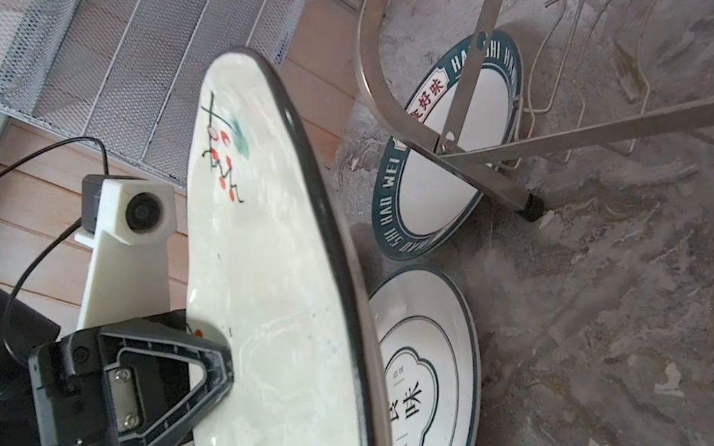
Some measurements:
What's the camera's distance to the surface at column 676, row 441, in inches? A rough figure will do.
The depth is 7 in.
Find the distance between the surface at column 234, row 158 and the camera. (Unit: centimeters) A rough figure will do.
Looks like 18 cm.
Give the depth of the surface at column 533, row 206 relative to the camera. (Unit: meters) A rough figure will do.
Approximately 0.30 m.
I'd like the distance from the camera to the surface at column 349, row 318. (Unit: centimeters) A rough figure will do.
8 cm from the camera.
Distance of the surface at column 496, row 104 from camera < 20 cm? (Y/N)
N.
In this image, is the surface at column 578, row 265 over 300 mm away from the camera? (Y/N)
N.
